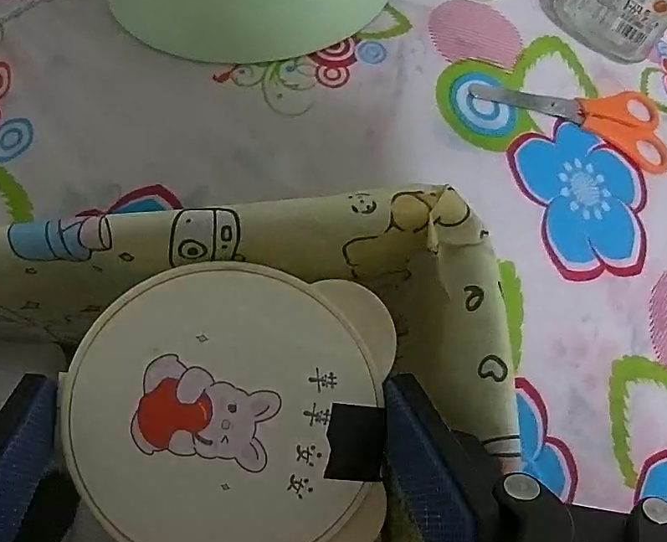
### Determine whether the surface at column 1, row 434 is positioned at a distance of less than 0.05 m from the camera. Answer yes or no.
no

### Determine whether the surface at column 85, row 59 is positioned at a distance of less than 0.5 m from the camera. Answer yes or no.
yes

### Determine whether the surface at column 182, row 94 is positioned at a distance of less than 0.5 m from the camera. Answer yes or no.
yes

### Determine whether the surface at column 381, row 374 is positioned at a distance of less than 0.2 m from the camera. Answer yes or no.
yes

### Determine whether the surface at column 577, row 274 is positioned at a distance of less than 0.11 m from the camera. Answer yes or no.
no

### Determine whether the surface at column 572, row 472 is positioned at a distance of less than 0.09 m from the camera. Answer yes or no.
no

